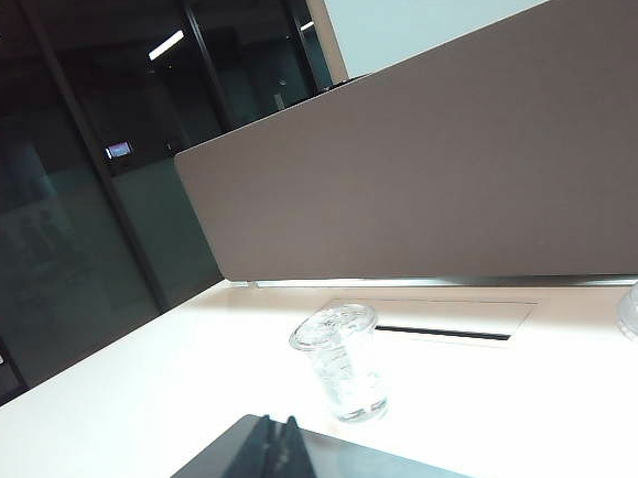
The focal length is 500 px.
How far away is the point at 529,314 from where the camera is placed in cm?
61.8

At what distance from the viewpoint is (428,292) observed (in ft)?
2.595

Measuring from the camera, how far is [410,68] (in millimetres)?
658

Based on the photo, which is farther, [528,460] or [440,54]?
[440,54]

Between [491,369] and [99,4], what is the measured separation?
381.5 cm

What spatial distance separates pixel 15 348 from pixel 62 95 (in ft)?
5.308

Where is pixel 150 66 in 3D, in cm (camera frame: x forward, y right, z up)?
(367.6, -121.9, 124.8)

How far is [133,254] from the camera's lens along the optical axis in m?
3.508

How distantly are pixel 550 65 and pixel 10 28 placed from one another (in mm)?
3575

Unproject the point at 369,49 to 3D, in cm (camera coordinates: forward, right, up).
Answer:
(227.5, 22.9, 85.9)

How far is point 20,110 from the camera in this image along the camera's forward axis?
10.414 feet

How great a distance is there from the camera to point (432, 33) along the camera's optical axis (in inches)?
88.02

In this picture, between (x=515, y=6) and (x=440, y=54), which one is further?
(x=515, y=6)

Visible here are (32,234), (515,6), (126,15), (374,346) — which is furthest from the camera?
(126,15)

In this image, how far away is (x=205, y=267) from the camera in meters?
3.790

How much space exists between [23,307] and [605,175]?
3.351 metres

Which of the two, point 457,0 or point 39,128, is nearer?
point 457,0

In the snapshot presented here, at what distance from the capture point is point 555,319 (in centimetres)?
58.4

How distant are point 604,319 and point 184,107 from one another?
3680mm

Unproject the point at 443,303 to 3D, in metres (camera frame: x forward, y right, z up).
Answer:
(0.732, 0.183, -0.095)

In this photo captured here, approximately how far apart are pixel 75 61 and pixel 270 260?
3025mm

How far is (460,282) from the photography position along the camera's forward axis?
2.552 feet

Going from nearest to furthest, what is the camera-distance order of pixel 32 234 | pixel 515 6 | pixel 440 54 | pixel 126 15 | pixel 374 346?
1. pixel 374 346
2. pixel 440 54
3. pixel 515 6
4. pixel 32 234
5. pixel 126 15
